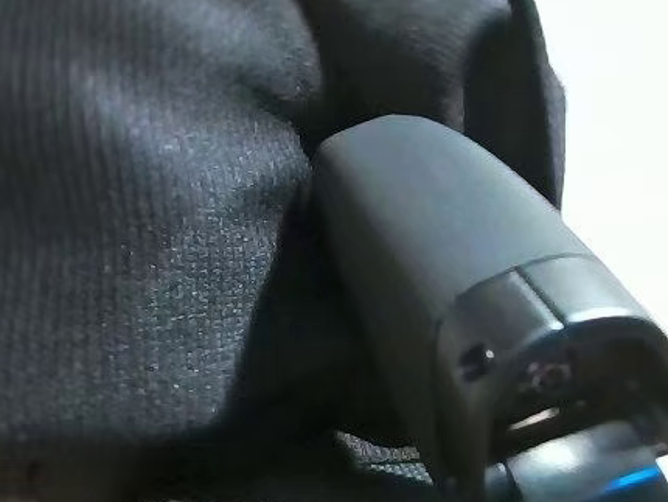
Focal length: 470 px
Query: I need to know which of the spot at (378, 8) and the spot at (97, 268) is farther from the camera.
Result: spot at (378, 8)
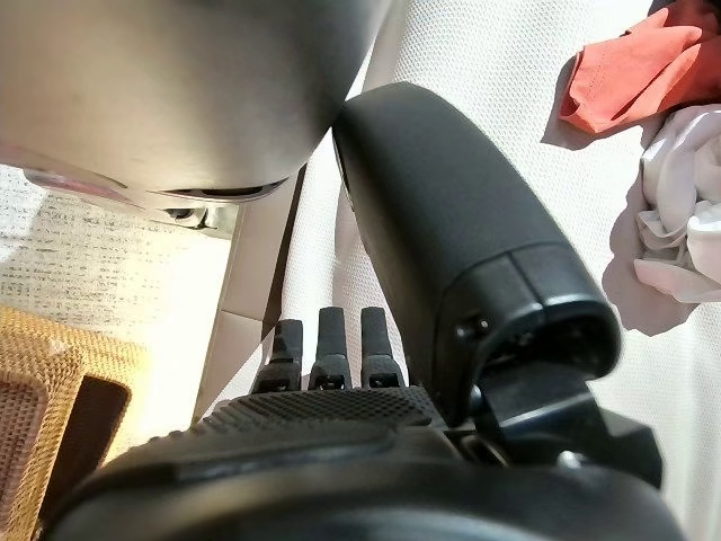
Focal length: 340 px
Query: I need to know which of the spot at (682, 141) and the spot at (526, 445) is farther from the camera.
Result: spot at (682, 141)
